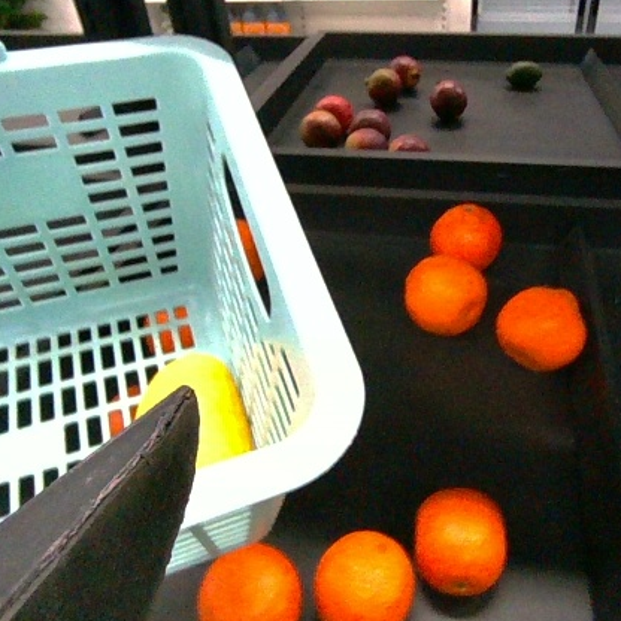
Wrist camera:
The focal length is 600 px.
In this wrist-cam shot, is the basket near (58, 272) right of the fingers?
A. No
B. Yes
A
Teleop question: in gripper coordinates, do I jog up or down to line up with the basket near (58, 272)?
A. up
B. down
B
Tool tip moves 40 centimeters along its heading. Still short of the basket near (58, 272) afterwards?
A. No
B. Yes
A
